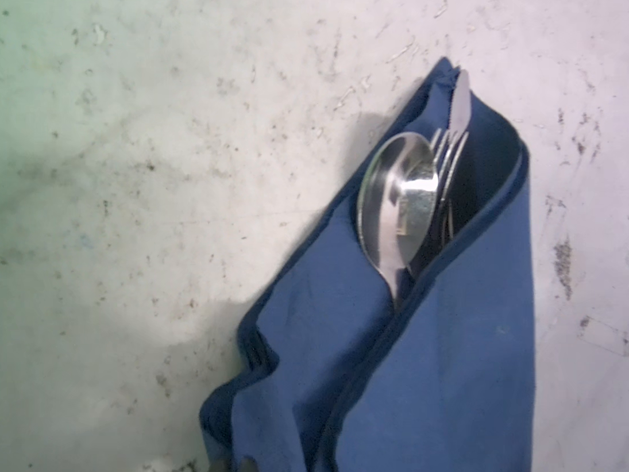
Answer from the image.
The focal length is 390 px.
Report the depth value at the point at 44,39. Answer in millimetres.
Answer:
roughly 94 millimetres
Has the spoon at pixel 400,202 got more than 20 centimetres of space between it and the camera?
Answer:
no
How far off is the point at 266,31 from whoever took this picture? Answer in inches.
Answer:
roughly 5 inches
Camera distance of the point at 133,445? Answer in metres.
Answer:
roughly 0.10 metres
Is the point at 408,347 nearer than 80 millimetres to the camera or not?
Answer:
no
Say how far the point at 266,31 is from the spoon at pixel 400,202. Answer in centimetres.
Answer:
roughly 7 centimetres
